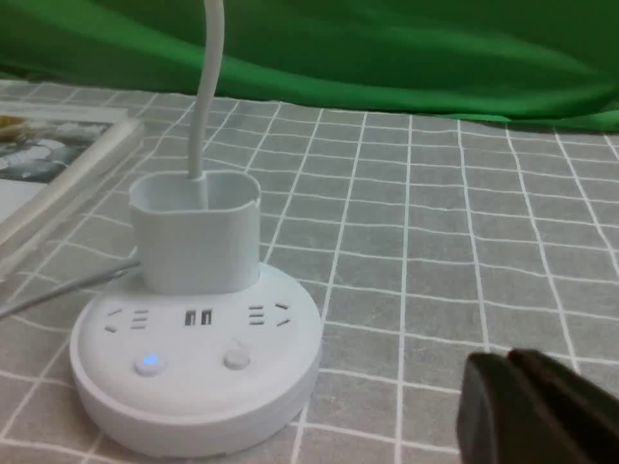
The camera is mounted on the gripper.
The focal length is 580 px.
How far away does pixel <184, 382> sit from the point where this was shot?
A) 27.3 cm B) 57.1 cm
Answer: A)
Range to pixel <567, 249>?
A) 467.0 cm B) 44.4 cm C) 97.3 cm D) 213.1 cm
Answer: B)
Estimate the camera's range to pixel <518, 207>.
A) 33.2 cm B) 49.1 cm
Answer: B)
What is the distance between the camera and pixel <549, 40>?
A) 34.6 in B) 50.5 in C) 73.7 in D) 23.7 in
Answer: D)
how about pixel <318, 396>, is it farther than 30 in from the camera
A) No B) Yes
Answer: A)
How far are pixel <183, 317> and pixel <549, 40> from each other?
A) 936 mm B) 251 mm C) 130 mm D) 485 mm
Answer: D)
